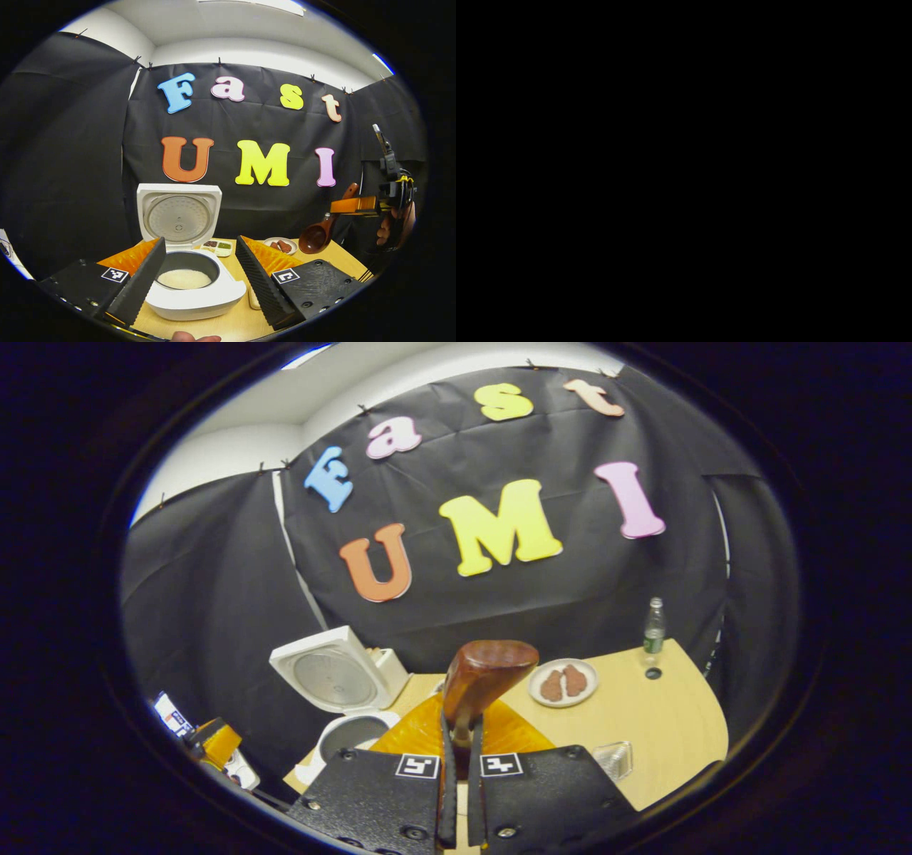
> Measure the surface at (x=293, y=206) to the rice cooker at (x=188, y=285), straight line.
Approximately 0.778 meters.
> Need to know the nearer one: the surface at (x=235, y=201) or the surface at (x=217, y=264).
The surface at (x=217, y=264).
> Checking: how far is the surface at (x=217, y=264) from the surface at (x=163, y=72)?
Approximately 1.291 meters.
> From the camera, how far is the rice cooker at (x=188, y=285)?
Approximately 0.321 meters.
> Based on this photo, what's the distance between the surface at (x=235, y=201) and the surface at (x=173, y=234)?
Approximately 0.527 meters.
